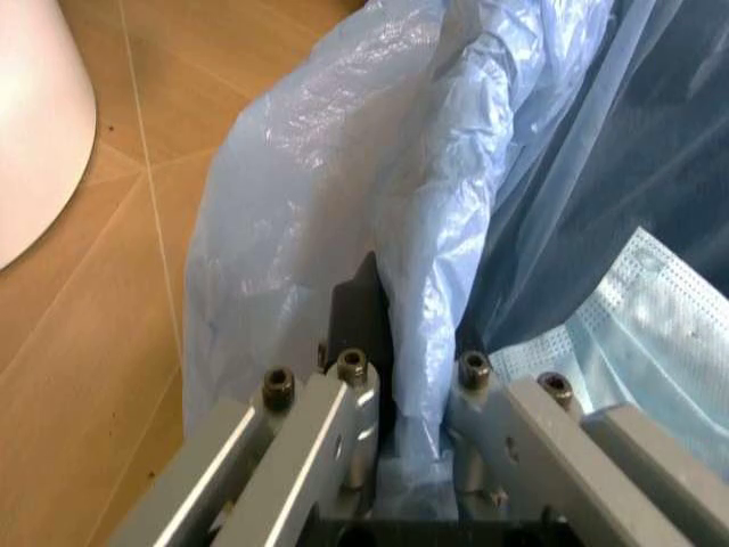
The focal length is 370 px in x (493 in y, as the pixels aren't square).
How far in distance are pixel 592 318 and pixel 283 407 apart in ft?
0.436

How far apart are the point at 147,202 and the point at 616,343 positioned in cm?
46.7

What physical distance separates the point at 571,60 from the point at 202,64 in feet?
1.707

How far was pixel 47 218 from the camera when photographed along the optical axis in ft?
1.295

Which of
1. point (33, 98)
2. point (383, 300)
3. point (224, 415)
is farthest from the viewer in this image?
point (33, 98)

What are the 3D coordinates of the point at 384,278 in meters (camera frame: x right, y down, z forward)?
(0.007, 0.001, 0.109)

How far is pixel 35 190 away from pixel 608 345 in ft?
1.618

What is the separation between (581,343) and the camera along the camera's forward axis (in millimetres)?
156

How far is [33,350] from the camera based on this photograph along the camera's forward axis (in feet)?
1.190

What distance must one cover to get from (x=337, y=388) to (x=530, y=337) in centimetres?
11.9

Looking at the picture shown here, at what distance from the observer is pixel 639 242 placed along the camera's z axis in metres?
0.147

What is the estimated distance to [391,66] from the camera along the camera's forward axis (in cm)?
17.0

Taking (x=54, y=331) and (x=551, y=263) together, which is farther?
(x=54, y=331)

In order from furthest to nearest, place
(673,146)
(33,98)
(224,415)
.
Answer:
1. (33,98)
2. (673,146)
3. (224,415)

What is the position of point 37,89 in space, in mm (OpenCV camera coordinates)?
(-305, -131, 345)

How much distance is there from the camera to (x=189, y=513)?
0.063 meters

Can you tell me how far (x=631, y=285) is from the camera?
14.6 cm

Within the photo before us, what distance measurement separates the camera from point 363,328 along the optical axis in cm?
10.5

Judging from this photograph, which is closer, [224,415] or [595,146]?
[224,415]

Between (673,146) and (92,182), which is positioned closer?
(673,146)

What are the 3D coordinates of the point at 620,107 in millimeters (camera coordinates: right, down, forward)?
(112, -54, 158)

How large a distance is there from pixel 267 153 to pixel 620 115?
6.10 inches

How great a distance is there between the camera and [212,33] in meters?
0.542
